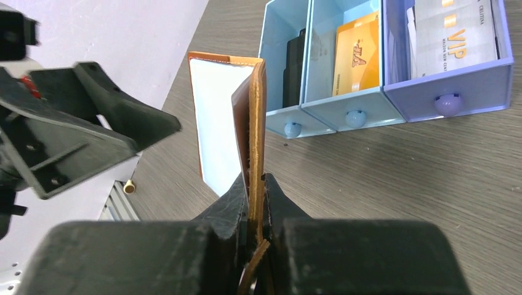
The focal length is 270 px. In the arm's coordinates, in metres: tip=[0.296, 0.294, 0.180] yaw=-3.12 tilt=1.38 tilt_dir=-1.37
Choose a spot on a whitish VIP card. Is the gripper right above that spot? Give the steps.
Whitish VIP card: pixel (456, 34)
Where the gripper would land: (369, 217)
Offset right in the picture ≈ 0.111 m
Offset up in the picture ≈ 0.140 m
Picture right, in the arm's axes = (cos(yaw), sin(yaw)) = (cos(-3.12), sin(-3.12)) = (-1.000, -0.022)
Picture up, in the arm's axes = (-sin(yaw), cos(yaw)) = (0.022, -1.000)
Move = offset right × picture right + offset up × picture up = 0.111 × (-1.000, -0.022) + 0.140 × (0.022, -1.000) = (-0.108, -0.142) m
Goal = tip + move = (0.296, 0.294) + (-0.108, -0.142) = (0.188, 0.152) m
Distance to move = √((-0.108)² + (-0.142)²) = 0.178 m
Lined up (within 0.02 m)? 0.178 ≥ 0.02, so no
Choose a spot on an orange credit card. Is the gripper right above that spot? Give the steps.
Orange credit card: pixel (357, 58)
Where the gripper would land: (369, 217)
Offset right in the picture ≈ 0.026 m (as if seen from straight overhead; perspective puts the point's pixel left of the landing spot)
Offset up in the picture ≈ 0.161 m
Picture right, in the arm's axes = (cos(yaw), sin(yaw)) = (cos(-3.12), sin(-3.12)) = (-1.000, -0.022)
Picture up, in the arm's axes = (-sin(yaw), cos(yaw)) = (0.022, -1.000)
Move = offset right × picture right + offset up × picture up = 0.026 × (-1.000, -0.022) + 0.161 × (0.022, -1.000) = (-0.022, -0.162) m
Goal = tip + move = (0.296, 0.294) + (-0.022, -0.162) = (0.274, 0.132) m
Distance to move = √((-0.022)² + (-0.162)²) = 0.163 m
Lined up (within 0.02 m)? 0.163 ≥ 0.02, so no
